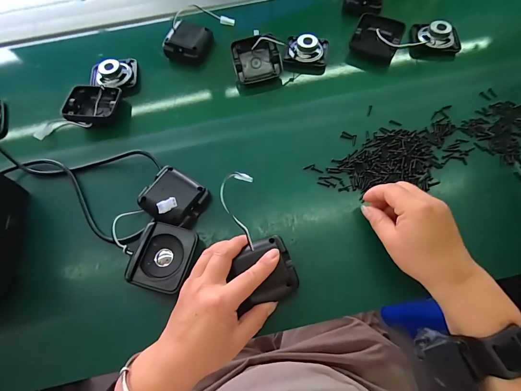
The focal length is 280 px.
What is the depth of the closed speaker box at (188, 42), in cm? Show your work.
Edge pixels: (165, 37), (208, 52)
Real span ≈ 7.6 cm
Span in pixels = √((208 − 165)² + (52 − 37)²) = 46 px
Depth = focal length × real span / span in pixels = 280 × 7.6 / 46 = 46.3 cm
